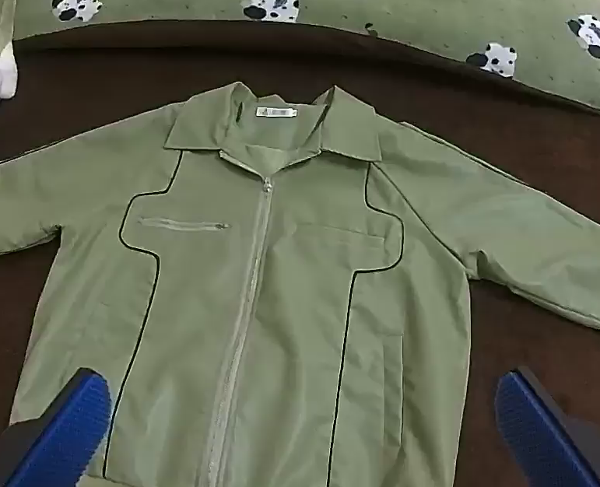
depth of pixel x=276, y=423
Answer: 0.485 m
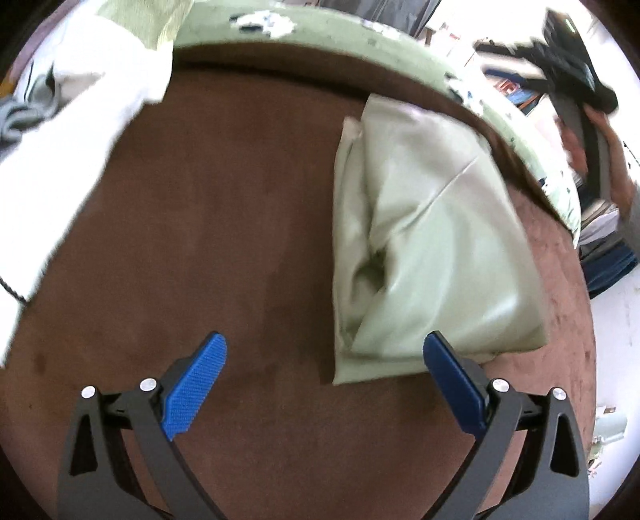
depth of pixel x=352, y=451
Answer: 0.154 m
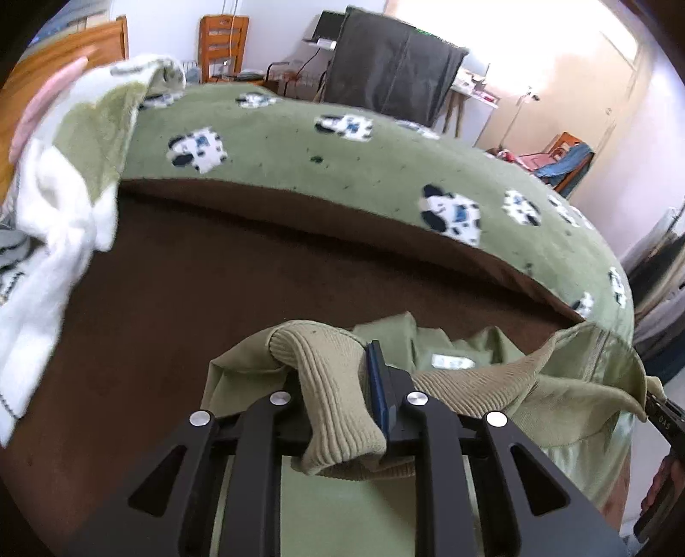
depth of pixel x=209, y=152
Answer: 0.329 m
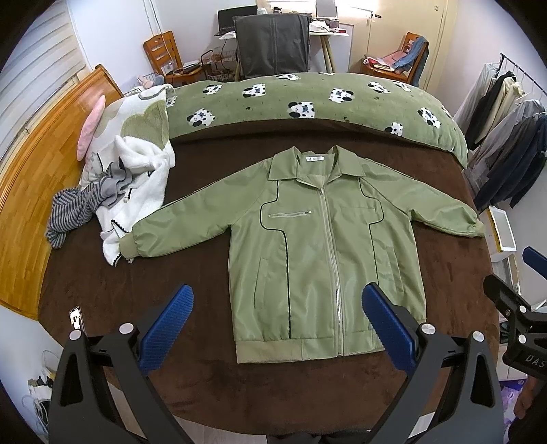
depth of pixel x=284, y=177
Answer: 0.665 m
